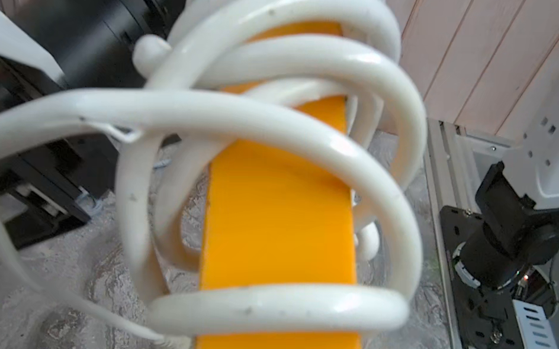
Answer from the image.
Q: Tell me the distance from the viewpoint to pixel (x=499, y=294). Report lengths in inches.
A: 17.8
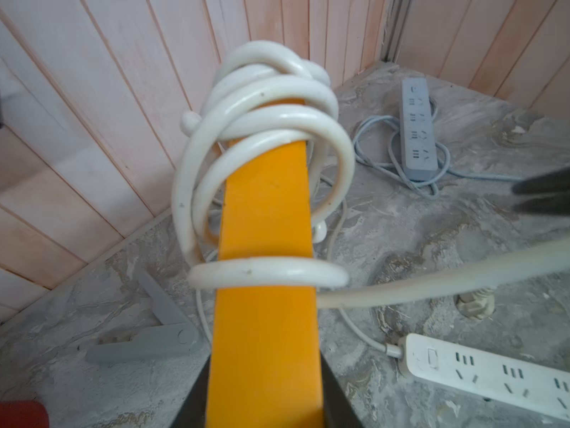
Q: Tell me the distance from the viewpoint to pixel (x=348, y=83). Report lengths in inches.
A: 23.3
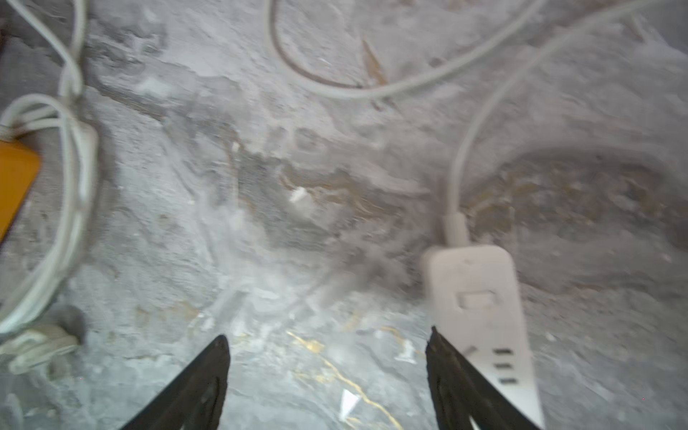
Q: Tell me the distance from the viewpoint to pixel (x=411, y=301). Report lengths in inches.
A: 5.9
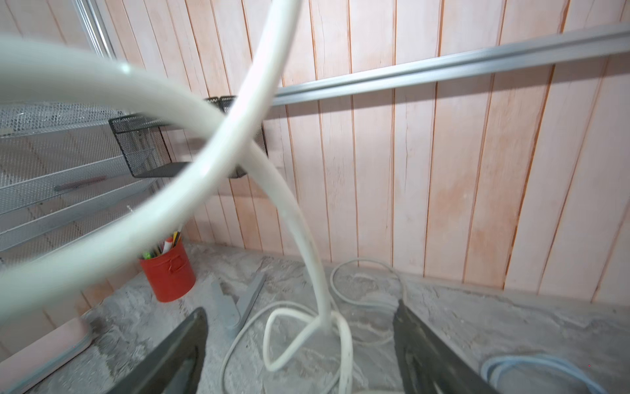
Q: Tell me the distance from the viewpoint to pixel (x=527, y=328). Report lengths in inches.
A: 13.7
